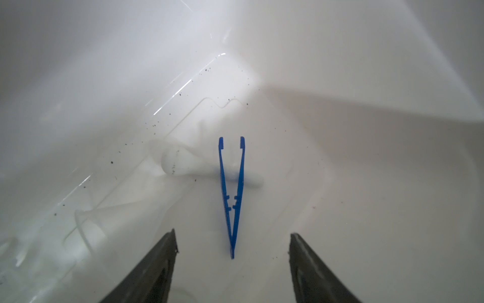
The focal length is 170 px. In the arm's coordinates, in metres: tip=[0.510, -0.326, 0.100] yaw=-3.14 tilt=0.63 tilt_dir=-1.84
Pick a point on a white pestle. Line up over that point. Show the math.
White pestle: pixel (183, 163)
Spot straight below the gripper: (216, 211)
Gap right in the picture: about -0.033 m
Gap up in the picture: about 0.045 m
Picture right, in the arm's axes = (cos(yaw), sin(yaw)) = (cos(-3.14), sin(-3.14)) = (-1.000, -0.002)
Picture up, in the arm's axes = (-sin(yaw), cos(yaw)) = (0.002, -1.000)
Move = gap right * picture right + gap up * picture up = -0.033 * (-1.000, -0.002) + 0.045 * (0.002, -1.000) = (0.033, -0.045) m
New position = tip + move = (0.510, -0.326) + (0.033, -0.045) = (0.543, -0.371) m
Length of the move = sqrt(0.033^2 + (-0.045)^2) = 0.056 m
Lined up before the move (within 0.02 m)? 0.056 >= 0.02, so no
